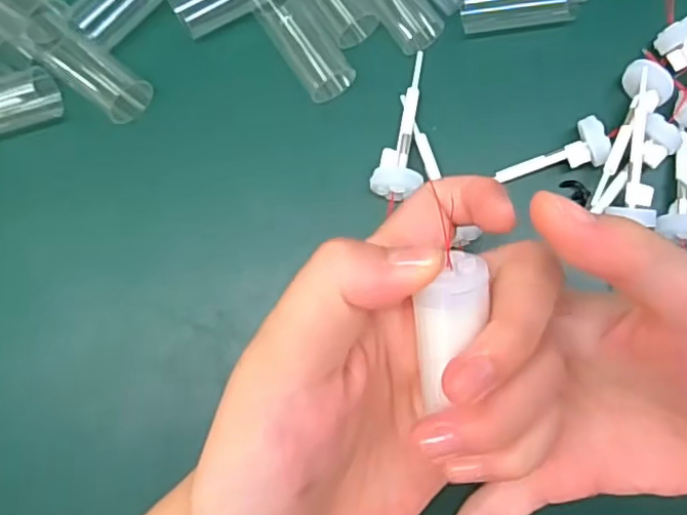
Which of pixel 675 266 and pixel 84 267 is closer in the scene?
pixel 675 266

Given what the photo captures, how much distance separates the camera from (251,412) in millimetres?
160

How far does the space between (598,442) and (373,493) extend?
0.074 m

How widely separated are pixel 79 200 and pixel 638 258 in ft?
0.799

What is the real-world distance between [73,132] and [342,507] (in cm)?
19.9

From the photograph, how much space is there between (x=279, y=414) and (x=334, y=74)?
0.505ft

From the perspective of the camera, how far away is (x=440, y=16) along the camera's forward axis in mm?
264

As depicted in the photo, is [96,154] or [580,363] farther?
[96,154]

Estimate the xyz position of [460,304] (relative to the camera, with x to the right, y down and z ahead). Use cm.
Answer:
(3.1, 1.2, 16.3)

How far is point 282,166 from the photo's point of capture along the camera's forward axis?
29.7 cm

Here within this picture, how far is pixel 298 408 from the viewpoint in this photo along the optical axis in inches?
6.28

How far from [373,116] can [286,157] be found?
0.148 ft

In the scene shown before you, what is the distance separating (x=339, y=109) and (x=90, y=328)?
0.153 meters

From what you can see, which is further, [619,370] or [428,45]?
[428,45]

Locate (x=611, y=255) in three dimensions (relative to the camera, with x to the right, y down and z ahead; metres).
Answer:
(0.064, 0.000, 0.145)

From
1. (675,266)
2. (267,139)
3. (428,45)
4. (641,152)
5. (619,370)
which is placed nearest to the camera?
(675,266)

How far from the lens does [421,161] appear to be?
0.262 m

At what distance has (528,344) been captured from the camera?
0.159 metres

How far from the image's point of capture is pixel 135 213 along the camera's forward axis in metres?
0.306

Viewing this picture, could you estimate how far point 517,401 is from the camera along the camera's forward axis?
0.164 meters

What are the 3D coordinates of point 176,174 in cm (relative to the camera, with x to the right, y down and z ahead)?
(-7.1, -3.8, 30.2)

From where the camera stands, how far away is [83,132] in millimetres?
294

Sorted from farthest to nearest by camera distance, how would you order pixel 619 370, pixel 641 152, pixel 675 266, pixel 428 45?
pixel 428 45 > pixel 641 152 > pixel 619 370 > pixel 675 266
